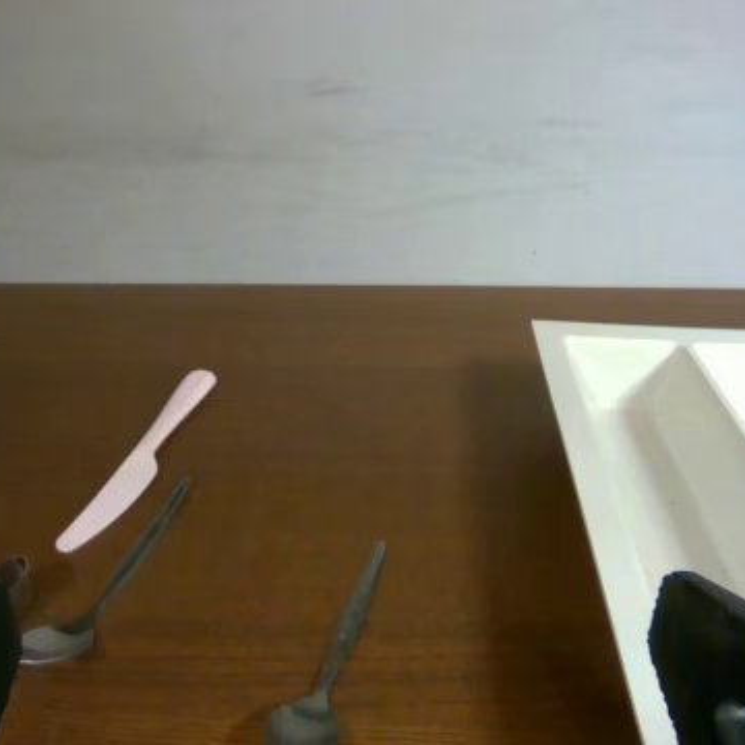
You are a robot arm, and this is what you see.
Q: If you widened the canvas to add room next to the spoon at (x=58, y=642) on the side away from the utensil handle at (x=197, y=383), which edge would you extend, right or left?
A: left
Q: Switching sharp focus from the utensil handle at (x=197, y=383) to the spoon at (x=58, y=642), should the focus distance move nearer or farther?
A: nearer
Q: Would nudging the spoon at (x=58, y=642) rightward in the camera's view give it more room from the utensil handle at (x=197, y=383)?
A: no
